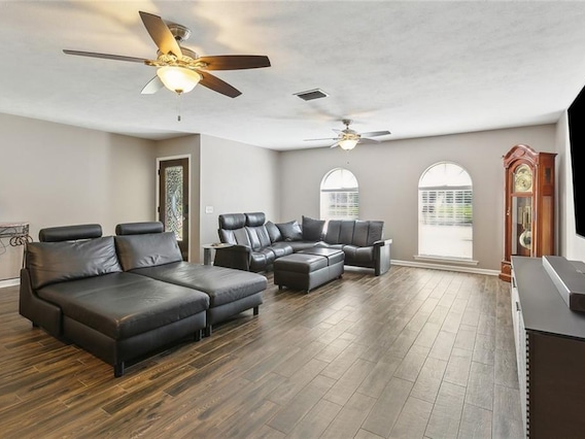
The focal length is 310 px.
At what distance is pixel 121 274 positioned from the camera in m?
3.52

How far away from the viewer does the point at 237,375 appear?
7.73 feet

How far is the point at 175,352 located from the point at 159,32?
246cm

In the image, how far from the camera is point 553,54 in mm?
2665

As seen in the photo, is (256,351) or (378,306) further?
(378,306)

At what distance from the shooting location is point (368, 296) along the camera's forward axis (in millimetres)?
4332

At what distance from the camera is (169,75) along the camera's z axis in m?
2.38

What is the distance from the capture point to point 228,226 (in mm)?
5815

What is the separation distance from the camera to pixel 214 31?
7.92 feet

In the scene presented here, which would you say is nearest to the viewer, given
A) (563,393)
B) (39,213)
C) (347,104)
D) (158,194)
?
(563,393)

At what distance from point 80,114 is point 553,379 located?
611cm

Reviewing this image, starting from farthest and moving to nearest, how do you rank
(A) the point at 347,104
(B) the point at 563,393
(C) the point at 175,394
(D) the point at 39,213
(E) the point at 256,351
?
(D) the point at 39,213, (A) the point at 347,104, (E) the point at 256,351, (C) the point at 175,394, (B) the point at 563,393

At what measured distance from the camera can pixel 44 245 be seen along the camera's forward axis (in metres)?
3.21

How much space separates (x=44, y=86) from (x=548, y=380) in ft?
17.0

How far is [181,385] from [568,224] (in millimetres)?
4973

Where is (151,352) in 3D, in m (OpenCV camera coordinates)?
(-1.22, 1.16, 2.73)

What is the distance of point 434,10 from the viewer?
209cm

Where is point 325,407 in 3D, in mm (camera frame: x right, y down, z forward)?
(218, 1206, 1974)

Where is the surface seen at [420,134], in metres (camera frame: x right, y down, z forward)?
(2.49, -1.64, 5.89)

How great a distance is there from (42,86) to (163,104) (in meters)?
1.28

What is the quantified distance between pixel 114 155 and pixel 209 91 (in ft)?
11.6

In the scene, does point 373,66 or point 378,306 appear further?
point 378,306

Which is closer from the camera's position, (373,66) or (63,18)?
(63,18)
